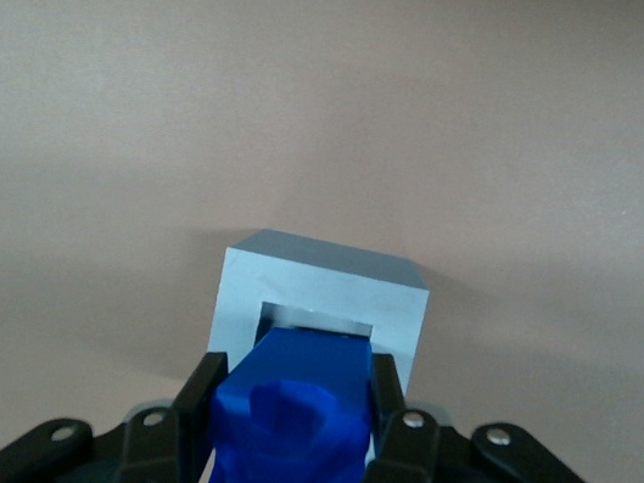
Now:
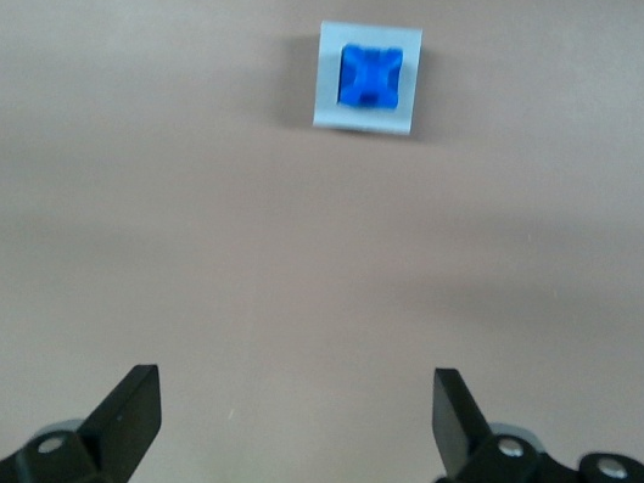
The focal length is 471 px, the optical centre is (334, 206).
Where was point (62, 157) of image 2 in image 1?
out of view
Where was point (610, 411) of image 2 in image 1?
out of view
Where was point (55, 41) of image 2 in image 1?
out of view
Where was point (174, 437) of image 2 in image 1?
out of view
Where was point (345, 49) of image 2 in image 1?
[266, 309]
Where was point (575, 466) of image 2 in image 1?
on the gripper
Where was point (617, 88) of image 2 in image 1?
out of view
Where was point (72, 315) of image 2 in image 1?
out of view
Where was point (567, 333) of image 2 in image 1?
out of view
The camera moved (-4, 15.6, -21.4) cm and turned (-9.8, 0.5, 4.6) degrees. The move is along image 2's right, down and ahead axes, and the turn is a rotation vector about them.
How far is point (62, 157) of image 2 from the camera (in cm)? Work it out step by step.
Same point in image 1: out of view, so can't triangulate
Estimated depth ≈ 52.3 cm
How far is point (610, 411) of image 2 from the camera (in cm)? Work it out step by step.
Same point in image 1: out of view, so can't triangulate
Estimated depth ≈ 57.6 cm
